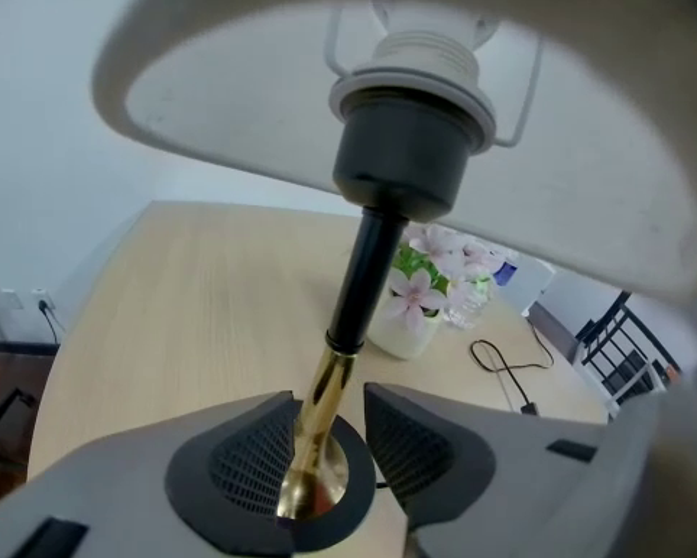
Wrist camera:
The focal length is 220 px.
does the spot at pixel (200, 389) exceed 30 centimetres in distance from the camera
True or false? False.
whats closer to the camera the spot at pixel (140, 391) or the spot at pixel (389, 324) spot at pixel (140, 391)
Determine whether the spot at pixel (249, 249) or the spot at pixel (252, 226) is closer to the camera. spot at pixel (249, 249)
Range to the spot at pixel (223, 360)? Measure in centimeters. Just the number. 21.8
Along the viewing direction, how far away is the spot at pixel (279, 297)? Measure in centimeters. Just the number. 33.8
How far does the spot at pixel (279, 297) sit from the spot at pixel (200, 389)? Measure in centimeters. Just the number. 18.5
